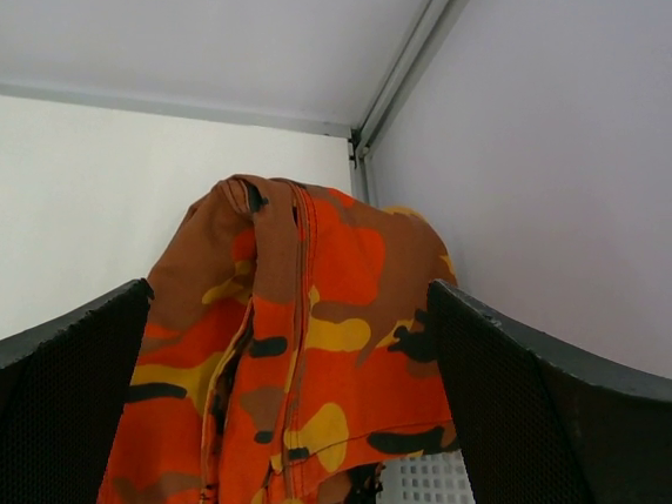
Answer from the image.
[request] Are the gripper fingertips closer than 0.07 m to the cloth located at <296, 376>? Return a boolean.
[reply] false
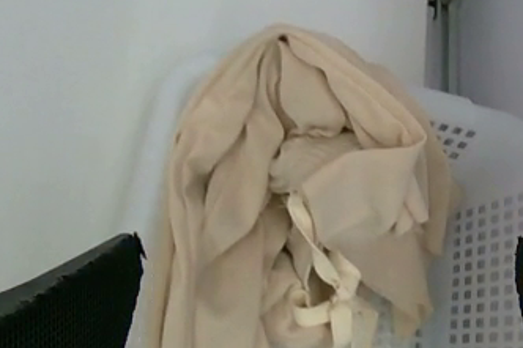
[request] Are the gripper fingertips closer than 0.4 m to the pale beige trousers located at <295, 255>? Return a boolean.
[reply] true
